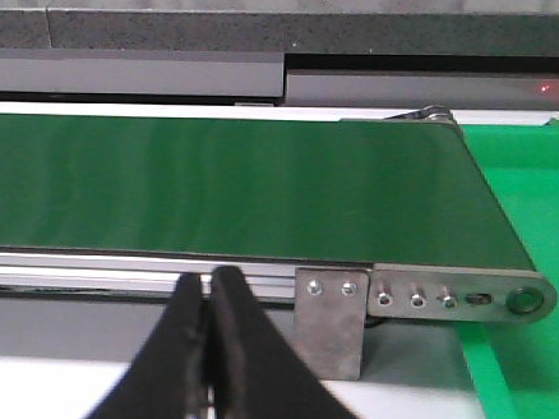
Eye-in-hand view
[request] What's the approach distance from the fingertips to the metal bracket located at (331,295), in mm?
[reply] 155 mm
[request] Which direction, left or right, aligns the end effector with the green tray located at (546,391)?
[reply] right
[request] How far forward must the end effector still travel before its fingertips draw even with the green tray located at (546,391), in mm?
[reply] 149 mm
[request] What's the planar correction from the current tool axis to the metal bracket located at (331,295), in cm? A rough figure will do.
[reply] right: 6 cm, then down: 10 cm
